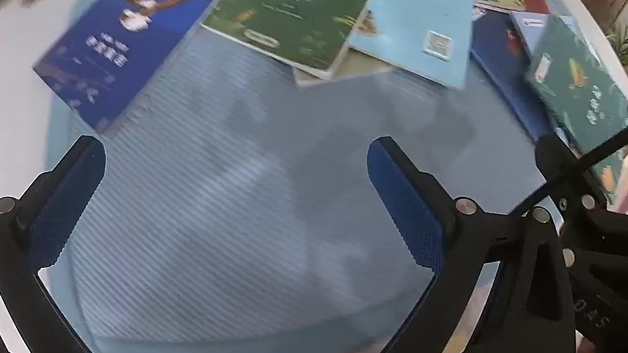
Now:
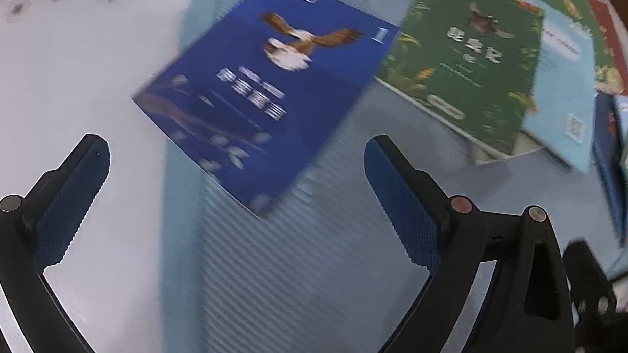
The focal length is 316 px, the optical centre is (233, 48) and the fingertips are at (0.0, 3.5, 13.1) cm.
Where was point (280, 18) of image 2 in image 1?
out of view
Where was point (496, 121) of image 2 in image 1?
[315, 44]
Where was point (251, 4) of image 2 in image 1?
out of view
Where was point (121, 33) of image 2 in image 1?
[33, 28]
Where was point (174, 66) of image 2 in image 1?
[60, 41]
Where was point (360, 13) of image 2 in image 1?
out of view
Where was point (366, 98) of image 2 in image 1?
[190, 41]
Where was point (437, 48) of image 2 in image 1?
out of view
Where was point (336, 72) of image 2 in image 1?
[169, 25]
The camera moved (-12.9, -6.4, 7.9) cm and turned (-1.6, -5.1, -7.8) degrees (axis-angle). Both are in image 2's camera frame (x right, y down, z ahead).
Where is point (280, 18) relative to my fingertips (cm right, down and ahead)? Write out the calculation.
Same point in image 1: out of view, so can't triangulate
Depth ≈ 32.1 cm
Right of the camera = (x − centre x) × depth / focal length = (280 − 233) × 32.1 / 316 = 4.8 cm
Down from the camera = (y − centre y) × depth / focal length = (18 − 48) × 32.1 / 316 = -3.0 cm
From the fingertips = (right, down, depth) − fingertips = (4.8, -3.0, 32.1) − (0.0, 3.5, 13.1) = (4.8, -6.5, 19.0) cm
Between the fingers? no
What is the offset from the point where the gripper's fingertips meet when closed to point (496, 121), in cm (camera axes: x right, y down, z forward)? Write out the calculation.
Same point in image 1: (315, 44)
Lens distortion: too large to triangulate
Depth ≈ 20.0 cm
Right of the camera ≈ 23.1 cm
Down from the camera ≈ 6.4 cm
From the fingertips = (right, down, depth) − fingertips = (23.1, 6.4, 20.0) − (0.0, 3.5, 13.1) = (23.1, 2.9, 6.9) cm
Between the fingers? no
